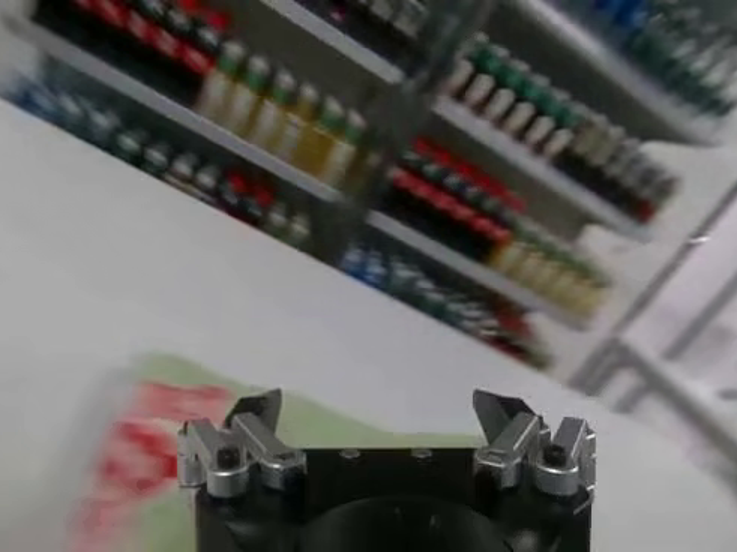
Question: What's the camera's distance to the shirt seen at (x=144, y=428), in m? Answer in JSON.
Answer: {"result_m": 0.25}

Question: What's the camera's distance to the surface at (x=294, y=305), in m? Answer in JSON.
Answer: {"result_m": 0.47}

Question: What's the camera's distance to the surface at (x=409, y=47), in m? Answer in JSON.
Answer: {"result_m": 1.35}

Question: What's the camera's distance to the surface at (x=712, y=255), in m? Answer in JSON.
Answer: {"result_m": 2.40}

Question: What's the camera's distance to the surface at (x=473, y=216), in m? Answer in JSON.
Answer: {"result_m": 1.51}

